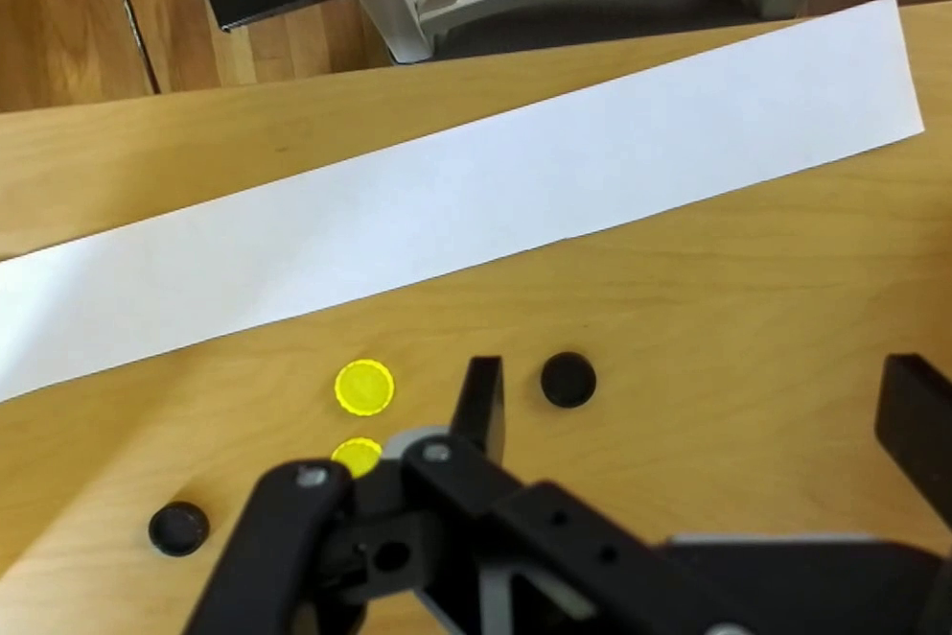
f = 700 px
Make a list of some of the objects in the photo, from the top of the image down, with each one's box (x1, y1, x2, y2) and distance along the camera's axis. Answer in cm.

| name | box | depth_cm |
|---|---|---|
| black bottle cap | [541, 352, 596, 408] | 39.8 |
| yellow bottle cap | [335, 359, 395, 416] | 39.9 |
| black bottle cap | [148, 501, 210, 557] | 40.9 |

